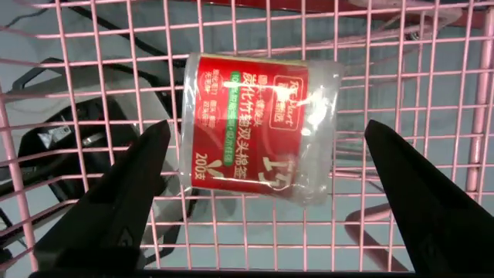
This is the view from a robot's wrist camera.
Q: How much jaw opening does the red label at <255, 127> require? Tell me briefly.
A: About 59 millimeters across.
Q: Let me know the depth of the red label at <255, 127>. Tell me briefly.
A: Approximately 141 millimeters.
